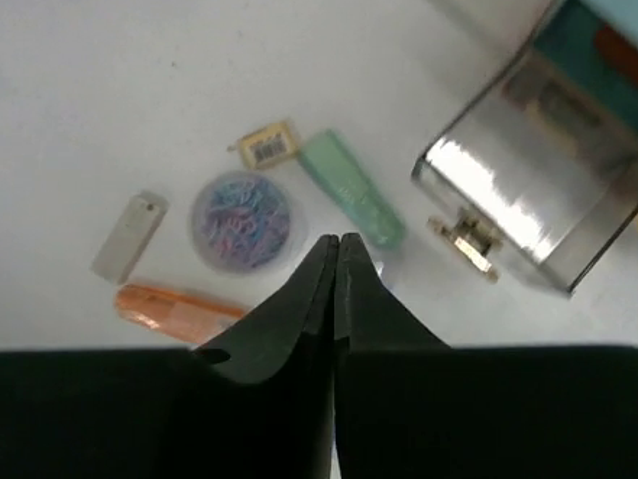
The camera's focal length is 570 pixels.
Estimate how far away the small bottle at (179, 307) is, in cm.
32.9
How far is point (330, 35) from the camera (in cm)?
38.1
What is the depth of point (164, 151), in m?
0.371
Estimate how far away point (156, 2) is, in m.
0.387
